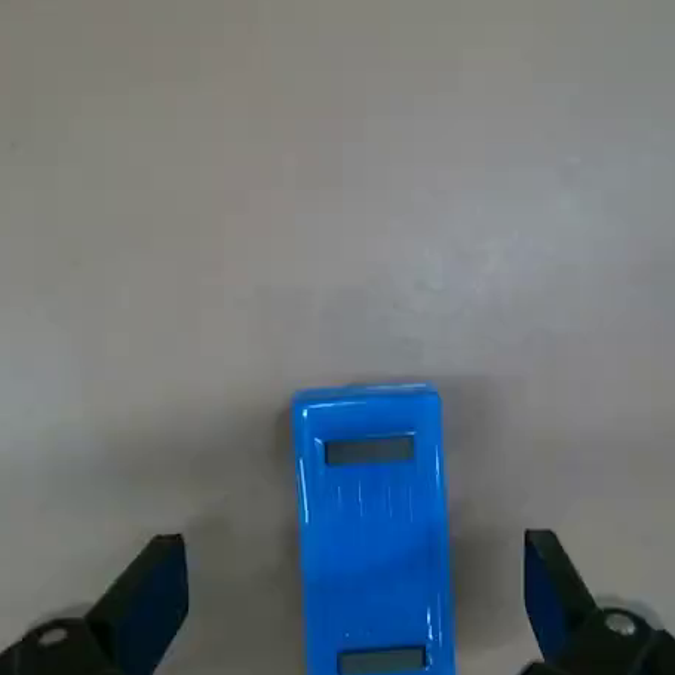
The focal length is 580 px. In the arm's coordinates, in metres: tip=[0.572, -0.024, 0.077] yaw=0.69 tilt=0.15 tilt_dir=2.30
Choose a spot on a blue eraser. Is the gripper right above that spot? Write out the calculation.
Blue eraser: at (365, 511)
Going straight down, the gripper lands at: (367, 500)
Error right in the image ~ -0.002 m
Error up in the image ~ -0.004 m
Image right, in the arm's axes = (cos(yaw), sin(yaw)) = (cos(0.69), sin(0.69)) = (0.771, 0.637)
Image up, in the arm's axes = (-sin(yaw), cos(yaw)) = (-0.637, 0.771)
Move = error right * image right + error up * image up = -0.002 * (0.771, 0.637) + (-0.004) * (-0.637, 0.771) = (0.001, -0.004) m
Target = tip + move = (0.572, -0.024) + (0.001, -0.004) = (0.573, -0.028) m
Distance to move = sqrt(0.001**2 + (-0.004)**2) = 0.004 m
Lined up (within 0.02 m)? 0.004 < 0.02, so yes
